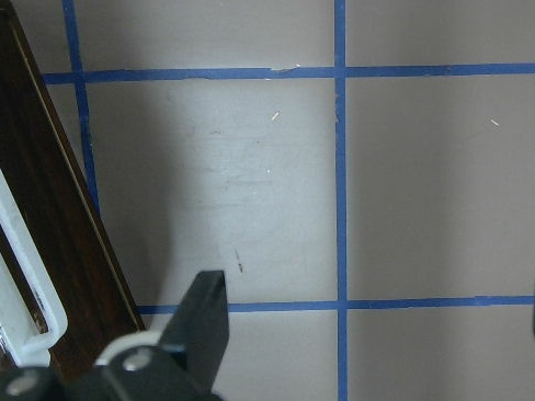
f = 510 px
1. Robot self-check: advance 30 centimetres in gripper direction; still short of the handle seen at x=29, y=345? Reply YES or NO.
NO
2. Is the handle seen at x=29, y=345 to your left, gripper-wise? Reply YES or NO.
YES
